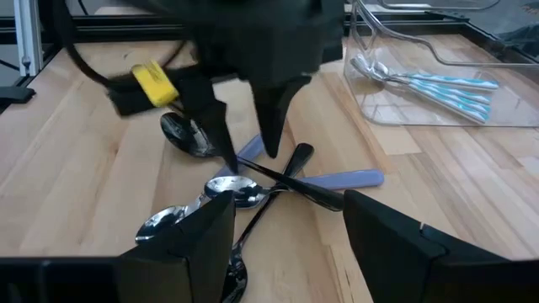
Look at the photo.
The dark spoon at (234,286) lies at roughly 184 mm from the camera.
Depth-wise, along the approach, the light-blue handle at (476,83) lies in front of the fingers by 295 mm.
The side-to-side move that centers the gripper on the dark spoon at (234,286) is 33 mm to the left.
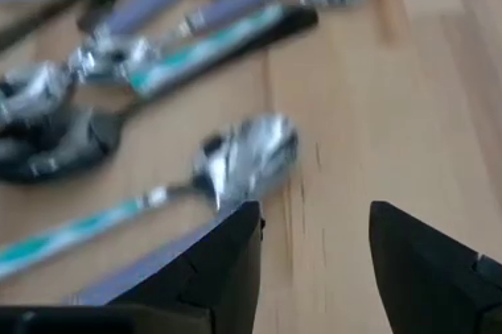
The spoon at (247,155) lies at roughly 210 mm from the camera.
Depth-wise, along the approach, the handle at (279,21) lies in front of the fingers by 179 mm.
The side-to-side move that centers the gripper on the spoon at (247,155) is 27 mm to the left.
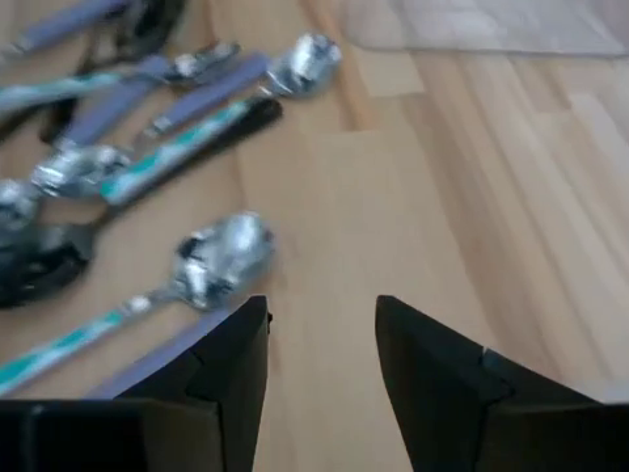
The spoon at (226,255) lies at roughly 211 mm from the camera.
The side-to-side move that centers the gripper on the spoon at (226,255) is 41 mm to the left.
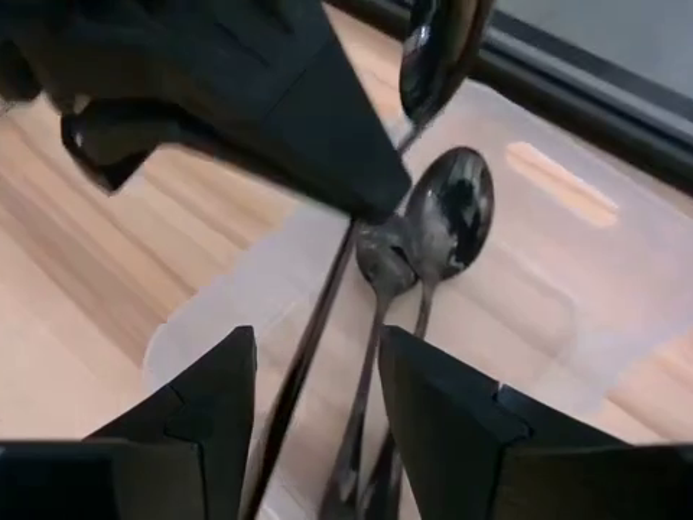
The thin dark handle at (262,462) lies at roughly 236 mm from the camera.
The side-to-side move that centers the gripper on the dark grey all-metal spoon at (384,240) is 47 mm to the right.
